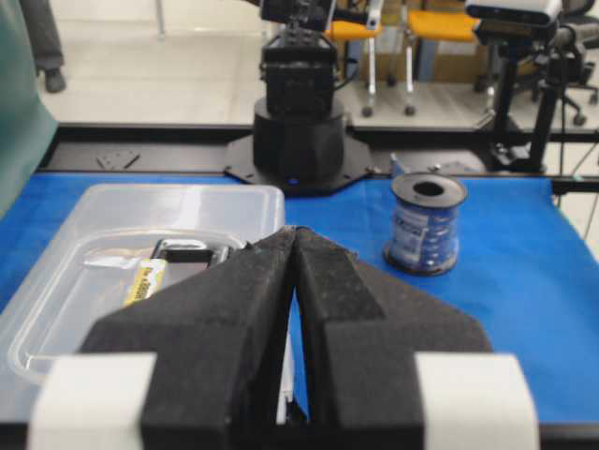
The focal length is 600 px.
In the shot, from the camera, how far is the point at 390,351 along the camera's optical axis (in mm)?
89

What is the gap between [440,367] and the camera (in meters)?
0.086

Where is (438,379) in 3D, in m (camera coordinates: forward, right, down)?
(0.086, 0.022, 0.023)

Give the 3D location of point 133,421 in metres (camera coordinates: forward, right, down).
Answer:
(0.081, -0.021, 0.027)

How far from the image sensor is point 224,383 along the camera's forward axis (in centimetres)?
8.5

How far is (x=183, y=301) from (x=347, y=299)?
0.029 metres

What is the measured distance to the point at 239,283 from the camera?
0.114m

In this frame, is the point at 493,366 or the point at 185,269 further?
the point at 185,269

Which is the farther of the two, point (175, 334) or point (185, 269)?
point (185, 269)

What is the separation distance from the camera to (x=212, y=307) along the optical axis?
0.330ft

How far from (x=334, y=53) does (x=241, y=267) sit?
2.026ft

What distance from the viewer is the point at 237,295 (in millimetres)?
107

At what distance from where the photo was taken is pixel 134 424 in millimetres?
81

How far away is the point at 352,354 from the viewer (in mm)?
89

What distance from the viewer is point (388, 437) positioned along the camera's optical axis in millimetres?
82

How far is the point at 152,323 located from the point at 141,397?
0.041 ft

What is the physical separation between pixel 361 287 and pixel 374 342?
22 millimetres

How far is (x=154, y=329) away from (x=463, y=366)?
4.6cm

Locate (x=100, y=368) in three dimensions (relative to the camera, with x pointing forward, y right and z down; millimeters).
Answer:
(85, -27, 21)
